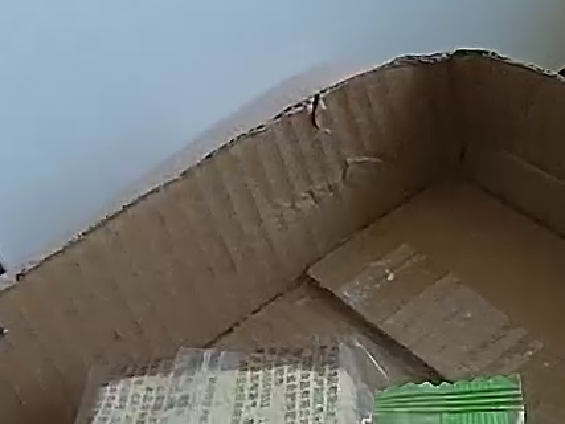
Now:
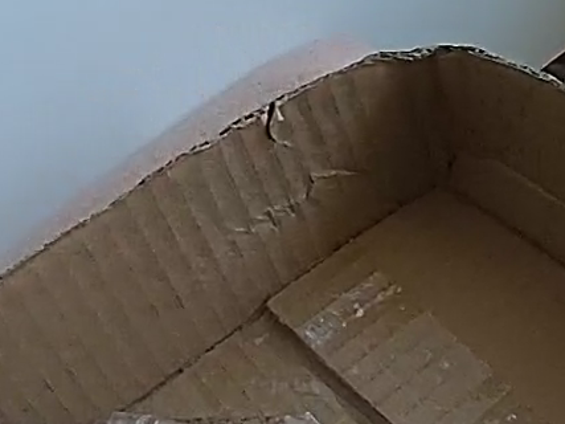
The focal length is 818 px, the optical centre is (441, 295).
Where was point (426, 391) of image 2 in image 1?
[453, 335]
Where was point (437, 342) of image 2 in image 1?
[459, 299]
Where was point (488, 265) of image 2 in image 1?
[500, 238]
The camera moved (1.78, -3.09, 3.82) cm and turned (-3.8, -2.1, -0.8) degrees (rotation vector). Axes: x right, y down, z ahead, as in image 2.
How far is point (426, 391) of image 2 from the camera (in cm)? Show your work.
In image 1: (453, 335)
Lens distortion: small
Corrected for the turn = (453, 335) rotated by (3.8, 2.1, 0.8) degrees = (483, 281)
Shift in y = 281 − 391 = -110 px
Pixels from centre = 281 − 295 = -14 px
Depth = (focal length × move down − pixels from centre × move ahead) / shift = (818 × (-3.09) − (-14) × 3.82) / (-110) = (-2527.62 − (-53.48)) / (-110) = -2474.14 / (-110) = 22.5 cm
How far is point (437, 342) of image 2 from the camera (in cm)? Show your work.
In image 1: (459, 299)
Lens distortion: small
Corrected for the turn = (459, 299) rotated by (3.8, 2.1, 0.8) degrees = (489, 245)
Shift in y = 245 − 342 = -97 px
Pixels from centre = 245 − 295 = -50 px
Depth = (focal length × move down − pixels from centre × move ahead) / shift = (818 × (-3.09) − (-50) × 3.82) / (-97) = (-2527.62 − (-191)) / (-97) = -2336.62 / (-97) = 24.1 cm
